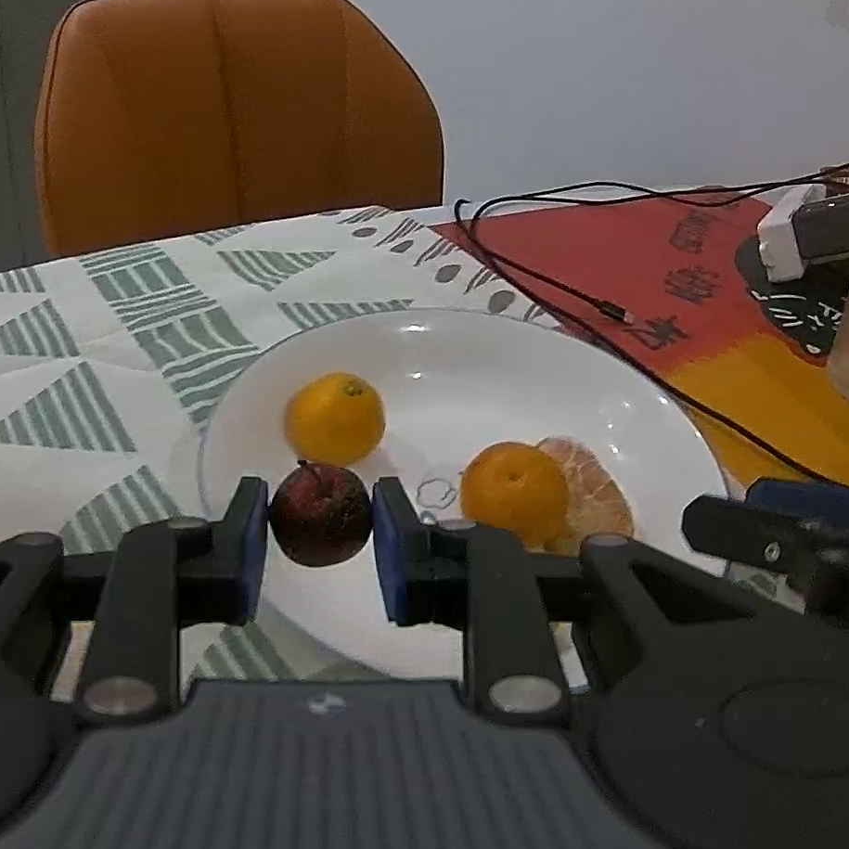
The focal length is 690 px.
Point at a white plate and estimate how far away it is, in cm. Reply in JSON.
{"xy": [462, 382], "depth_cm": 32.0}
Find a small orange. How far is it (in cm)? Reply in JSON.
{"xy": [514, 487], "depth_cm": 23.5}
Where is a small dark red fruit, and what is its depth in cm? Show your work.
Position in the image: (323, 508)
Endpoints: (312, 566), (329, 465)
Apparent span = sqrt((329 - 312)^2 + (566 - 465)^2) = 102 px
True span: about 2.1 cm
Depth = focal length * true span / apparent span = 690 * 2.1 / 102 = 14.2 cm
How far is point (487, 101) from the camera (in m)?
1.111
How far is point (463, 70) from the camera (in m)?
1.145
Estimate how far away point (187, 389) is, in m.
0.329
